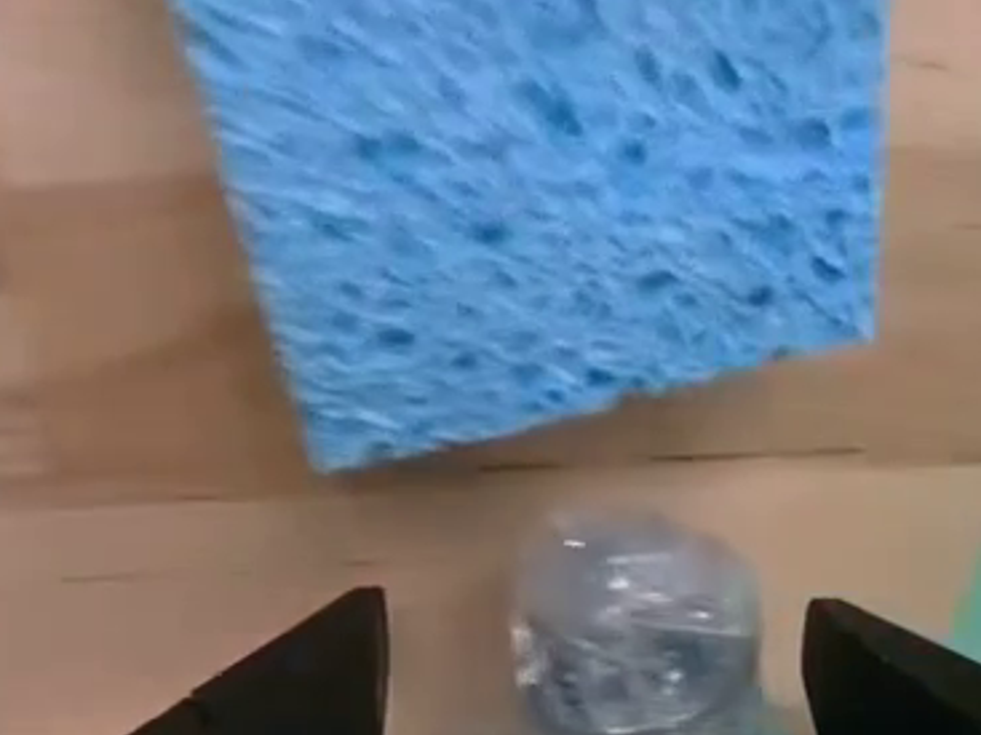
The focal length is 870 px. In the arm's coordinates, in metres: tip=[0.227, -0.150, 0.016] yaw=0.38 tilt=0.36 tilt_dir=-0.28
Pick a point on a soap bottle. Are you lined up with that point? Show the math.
Soap bottle: at (634, 693)
Going straight down, the gripper lands at: (609, 631)
Gap right in the image ≈ 0.000 m
Gap up in the image ≈ -0.003 m
Image right, in the arm's axes = (cos(yaw), sin(yaw)) = (cos(0.38), sin(0.38)) = (0.929, 0.371)
Image up, in the arm's axes = (-sin(yaw), cos(yaw)) = (-0.371, 0.929)
Move = gap right × image right + gap up × image up = 0.000 × (0.929, 0.371) + (-0.003) × (-0.371, 0.929) = (0.001, -0.003) m
Goal = tip + move = (0.227, -0.150) + (0.001, -0.003) = (0.228, -0.153) m
Length of the move = √(0.001² + (-0.003)²) = 0.003 m
Lined up (within 0.02 m)? 0.003 < 0.02, so yes
